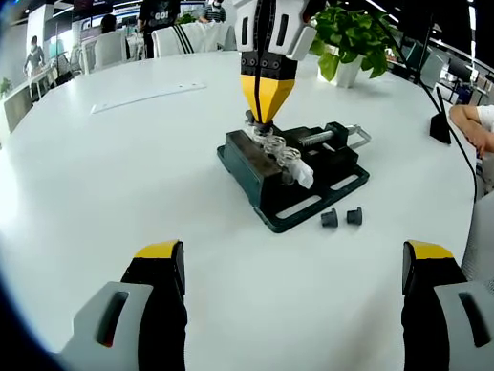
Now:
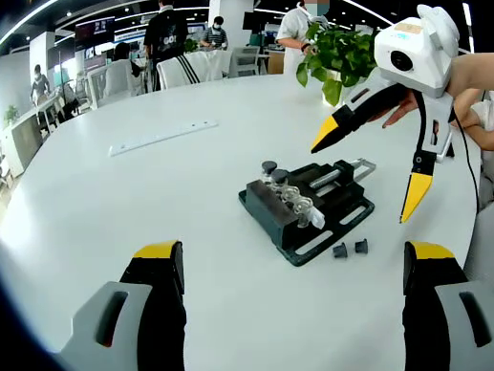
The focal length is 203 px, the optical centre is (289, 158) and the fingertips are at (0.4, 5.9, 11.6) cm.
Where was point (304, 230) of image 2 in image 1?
[288, 189]
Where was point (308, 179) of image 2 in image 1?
[296, 136]
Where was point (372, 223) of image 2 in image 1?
[366, 193]
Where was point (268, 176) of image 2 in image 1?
[252, 125]
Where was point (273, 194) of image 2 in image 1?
[255, 146]
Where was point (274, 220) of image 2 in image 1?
[253, 172]
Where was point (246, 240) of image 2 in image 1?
[220, 199]
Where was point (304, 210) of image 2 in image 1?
[289, 162]
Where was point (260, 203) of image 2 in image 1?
[239, 154]
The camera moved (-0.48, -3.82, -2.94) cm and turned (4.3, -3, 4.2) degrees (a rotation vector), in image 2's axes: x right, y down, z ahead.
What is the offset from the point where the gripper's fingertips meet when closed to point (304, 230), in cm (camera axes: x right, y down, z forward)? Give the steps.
Match in image 1: (288, 189)
Lens distortion: too large to triangulate
Estimated depth ≈ 22.4 cm
Right of the camera ≈ 1.8 cm
Down from the camera ≈ 8.4 cm
From the fingertips = (right, down, depth) − fingertips = (1.8, 8.4, 22.4) − (0.4, 5.9, 11.6) = (1.4, 2.5, 10.8) cm
Would the fingertips close on that exact spot? no
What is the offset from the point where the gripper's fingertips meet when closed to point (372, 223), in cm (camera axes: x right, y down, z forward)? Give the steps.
Match in image 1: (366, 193)
Lens distortion: too large to triangulate
Estimated depth ≈ 25.9 cm
Right of the camera ≈ 11.7 cm
Down from the camera ≈ 9.2 cm
From the fingertips = (right, down, depth) − fingertips = (11.7, 9.2, 25.9) − (0.4, 5.9, 11.6) = (11.3, 3.3, 14.3) cm
Would the fingertips close on that exact spot? no
